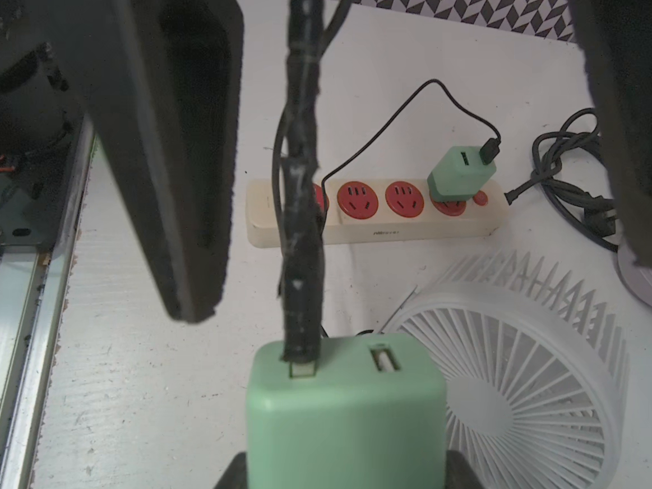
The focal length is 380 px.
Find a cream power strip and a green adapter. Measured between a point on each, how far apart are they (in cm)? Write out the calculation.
Cream power strip: at (379, 210), depth ≈ 32.3 cm
Green adapter: at (345, 432), depth ≈ 6.7 cm
Offset across the image ≈ 7.6 cm
Depth offset = 32.3 - 6.7 = 25.6 cm
Total distance = √(offset across the image² + depth offset²) = √(7.6² + 25.6²) = 26.7 cm
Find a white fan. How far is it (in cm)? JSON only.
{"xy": [521, 338], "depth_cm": 17.1}
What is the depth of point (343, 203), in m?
0.32
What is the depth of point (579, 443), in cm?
17.9
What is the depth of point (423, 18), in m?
0.55
